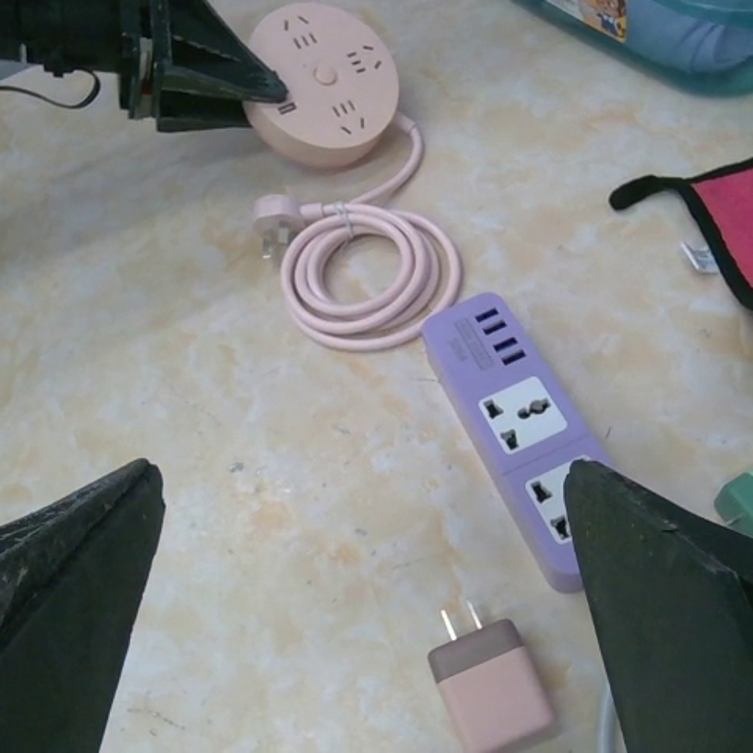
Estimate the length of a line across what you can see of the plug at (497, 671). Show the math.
True span ≈ 4.1 cm
Endpoints: (440, 695), (531, 658)
Span in the image = √((531 - 440)² + (695 - 658)²) = 98 px
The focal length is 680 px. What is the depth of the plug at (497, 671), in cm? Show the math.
Distance from the camera = focal length · true span / span in the image = 680 · 4.1 / 98 = 28.4 cm
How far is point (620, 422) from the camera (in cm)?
35.8
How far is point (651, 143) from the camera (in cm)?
45.4
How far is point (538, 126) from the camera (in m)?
0.482
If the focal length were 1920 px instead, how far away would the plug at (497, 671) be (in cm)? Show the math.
Distance from the camera = focal length · true span / span in the image = 1920 · 4.1 / 98 = 80.3 cm
